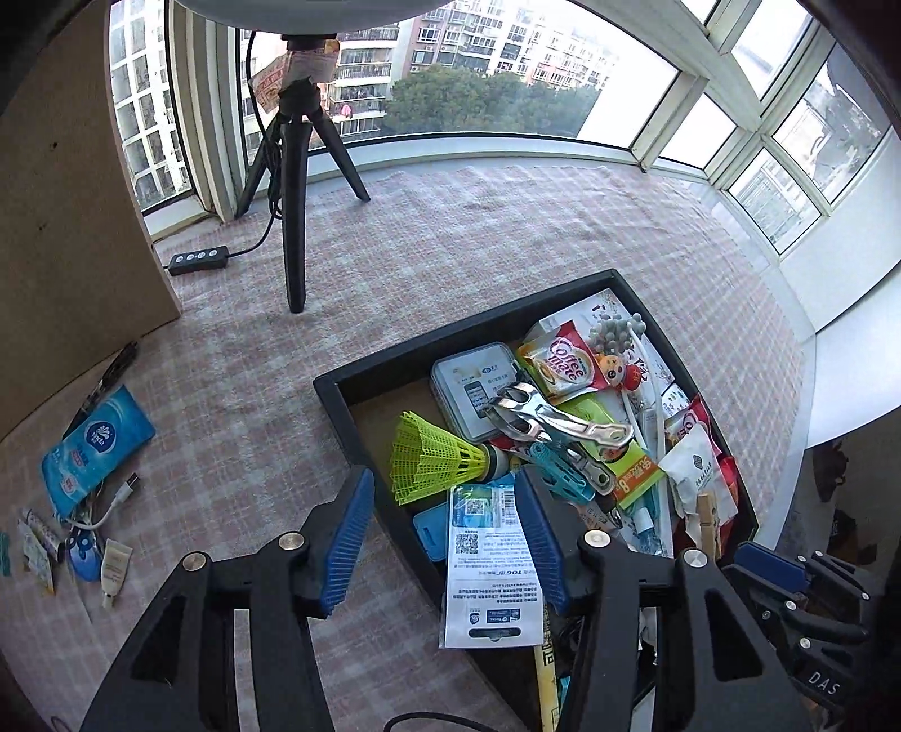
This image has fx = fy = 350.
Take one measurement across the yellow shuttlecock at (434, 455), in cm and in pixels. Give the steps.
Real span ≈ 4.9 cm
Endpoints: (421, 416), (446, 490)
Apparent span = √((446 − 421)² + (490 − 416)²) = 78 px
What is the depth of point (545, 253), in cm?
37.8
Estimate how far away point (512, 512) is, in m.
0.201
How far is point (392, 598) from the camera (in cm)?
20.3
